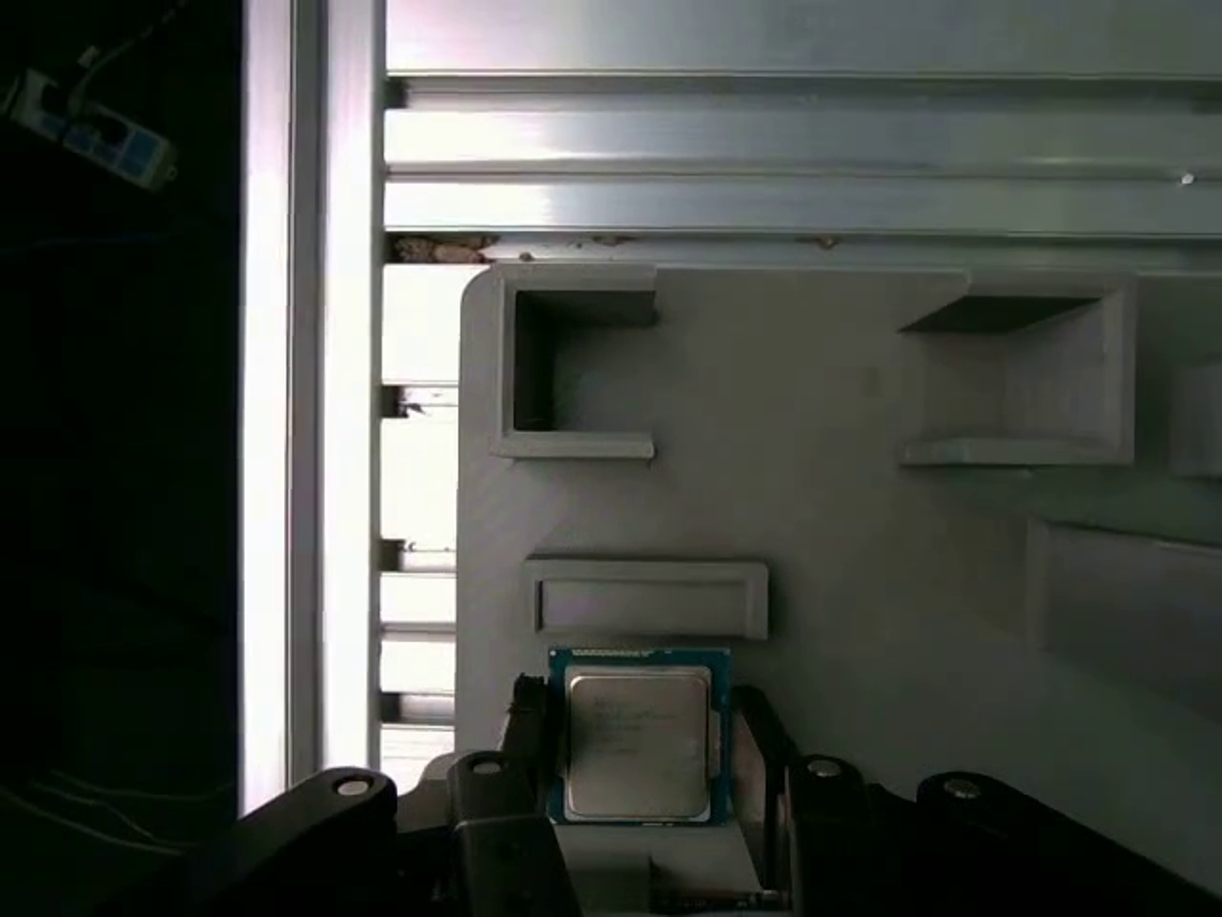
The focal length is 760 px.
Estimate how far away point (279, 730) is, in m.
0.197
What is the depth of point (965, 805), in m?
0.105
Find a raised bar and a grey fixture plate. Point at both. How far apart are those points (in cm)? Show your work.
Raised bar: at (648, 598), depth ≈ 17.8 cm
Grey fixture plate: at (860, 518), depth ≈ 18.6 cm
Offset across the image ≈ 5.6 cm
Depth offset = 18.6 - 17.8 = 0.8 cm
Distance = sqrt(offset across the image^2 + depth offset^2) = sqrt(5.6^2 + 0.8^2) = 5.7 cm
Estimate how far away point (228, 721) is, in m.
1.051
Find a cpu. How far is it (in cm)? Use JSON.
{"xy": [634, 742], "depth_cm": 15.5}
